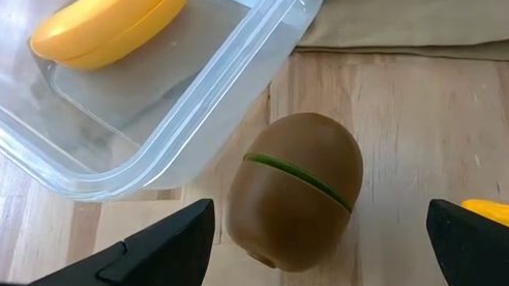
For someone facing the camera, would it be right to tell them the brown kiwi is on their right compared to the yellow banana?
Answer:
No
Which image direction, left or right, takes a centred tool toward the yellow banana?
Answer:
Left
